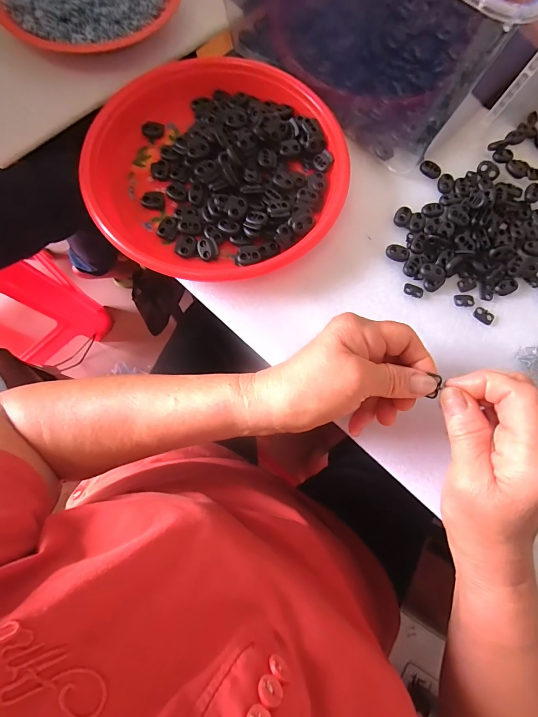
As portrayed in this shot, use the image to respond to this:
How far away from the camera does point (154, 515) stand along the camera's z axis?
0.223 meters

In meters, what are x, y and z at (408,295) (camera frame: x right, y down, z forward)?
(0.131, -0.059, 0.313)

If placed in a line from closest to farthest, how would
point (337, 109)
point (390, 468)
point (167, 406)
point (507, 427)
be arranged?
1. point (507, 427)
2. point (167, 406)
3. point (390, 468)
4. point (337, 109)

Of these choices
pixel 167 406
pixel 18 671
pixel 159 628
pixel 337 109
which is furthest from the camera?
pixel 337 109

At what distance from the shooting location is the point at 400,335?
0.232 metres

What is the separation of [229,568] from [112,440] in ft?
0.415

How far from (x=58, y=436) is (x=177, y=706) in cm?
18.6

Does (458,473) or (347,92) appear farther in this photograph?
(347,92)

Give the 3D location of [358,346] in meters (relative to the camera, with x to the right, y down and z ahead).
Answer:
(0.059, -0.008, 0.221)

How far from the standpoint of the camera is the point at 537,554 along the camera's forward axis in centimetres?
28.6

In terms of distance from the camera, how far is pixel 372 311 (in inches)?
12.19

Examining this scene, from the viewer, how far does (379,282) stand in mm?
318

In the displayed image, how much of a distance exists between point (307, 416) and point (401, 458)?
11.6 centimetres

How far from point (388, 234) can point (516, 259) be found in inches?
4.72

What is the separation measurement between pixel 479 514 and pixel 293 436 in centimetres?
74.8

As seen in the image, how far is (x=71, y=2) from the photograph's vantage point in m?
0.331

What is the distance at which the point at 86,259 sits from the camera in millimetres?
862

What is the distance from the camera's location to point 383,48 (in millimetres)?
345

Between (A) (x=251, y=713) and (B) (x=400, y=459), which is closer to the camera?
(A) (x=251, y=713)

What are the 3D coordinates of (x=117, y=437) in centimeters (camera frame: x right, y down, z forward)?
(-11.6, 6.1, 25.6)

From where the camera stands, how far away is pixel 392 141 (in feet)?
1.128

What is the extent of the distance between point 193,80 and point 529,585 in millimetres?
503

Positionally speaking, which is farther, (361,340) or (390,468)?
(390,468)
